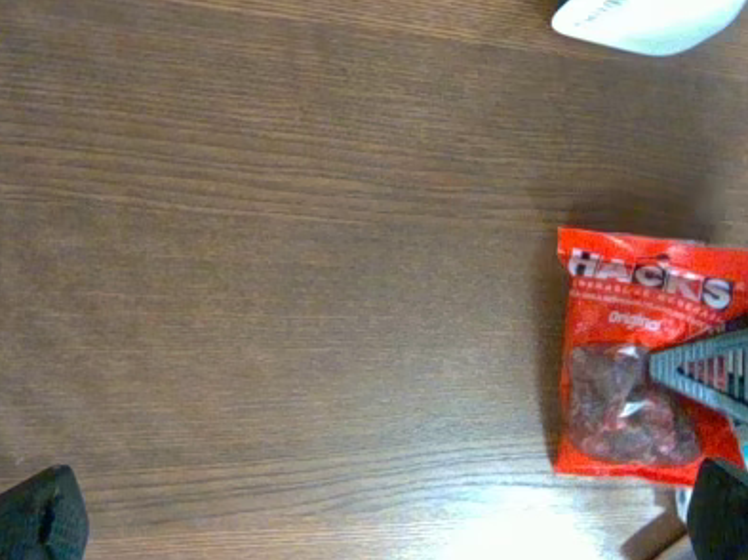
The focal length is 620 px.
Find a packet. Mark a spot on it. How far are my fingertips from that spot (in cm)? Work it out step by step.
Where the fingertips would meet: at (387, 498), depth ~ 9.5 cm
Packet: at (659, 290), depth ~ 36.1 cm
Forward = object depth - fingertip depth = 36.1 - 9.5 = 26.6 cm
Right of the fingertips ~ 15.7 cm
Down from the fingertips ~ -2.7 cm
Straight-line distance = sqrt(forward**2 + right**2 + down**2) = sqrt(26.6**2 + 15.7**2 + (-2.7)**2) = 31.0 cm
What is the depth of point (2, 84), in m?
0.299
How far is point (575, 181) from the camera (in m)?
0.375
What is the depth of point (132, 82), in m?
0.312
